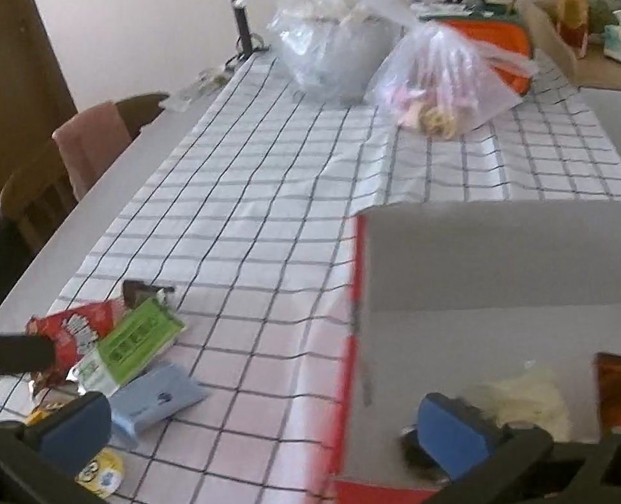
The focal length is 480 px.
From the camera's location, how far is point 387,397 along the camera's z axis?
346mm

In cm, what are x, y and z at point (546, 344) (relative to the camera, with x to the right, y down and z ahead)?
(19.8, 7.3, 35.6)

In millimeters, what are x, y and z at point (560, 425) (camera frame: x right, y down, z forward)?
(158, 104, 252)

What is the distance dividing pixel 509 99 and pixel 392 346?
39.4 centimetres

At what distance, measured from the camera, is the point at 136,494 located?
30.5 cm

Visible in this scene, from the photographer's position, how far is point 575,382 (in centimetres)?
32.4

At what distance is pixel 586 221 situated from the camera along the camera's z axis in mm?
328

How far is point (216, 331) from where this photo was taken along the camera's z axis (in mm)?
425

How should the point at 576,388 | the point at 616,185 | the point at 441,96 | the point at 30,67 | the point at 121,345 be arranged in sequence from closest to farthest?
1. the point at 576,388
2. the point at 121,345
3. the point at 616,185
4. the point at 441,96
5. the point at 30,67

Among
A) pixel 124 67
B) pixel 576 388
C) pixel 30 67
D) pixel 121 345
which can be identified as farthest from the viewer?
pixel 30 67

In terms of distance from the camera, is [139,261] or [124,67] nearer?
[139,261]

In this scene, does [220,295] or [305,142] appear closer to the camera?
[220,295]

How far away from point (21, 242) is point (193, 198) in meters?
0.426

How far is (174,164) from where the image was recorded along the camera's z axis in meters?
0.700

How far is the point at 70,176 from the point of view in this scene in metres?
0.891

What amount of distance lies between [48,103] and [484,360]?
2845 mm

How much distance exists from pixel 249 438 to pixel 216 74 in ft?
2.780

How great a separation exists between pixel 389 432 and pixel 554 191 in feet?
1.189

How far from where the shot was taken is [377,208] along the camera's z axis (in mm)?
351

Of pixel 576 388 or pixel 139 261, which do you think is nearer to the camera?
pixel 576 388

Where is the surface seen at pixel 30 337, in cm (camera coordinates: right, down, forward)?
(-11.7, 3.5, 17.2)

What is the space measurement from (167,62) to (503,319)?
3.629 ft

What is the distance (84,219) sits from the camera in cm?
63.0
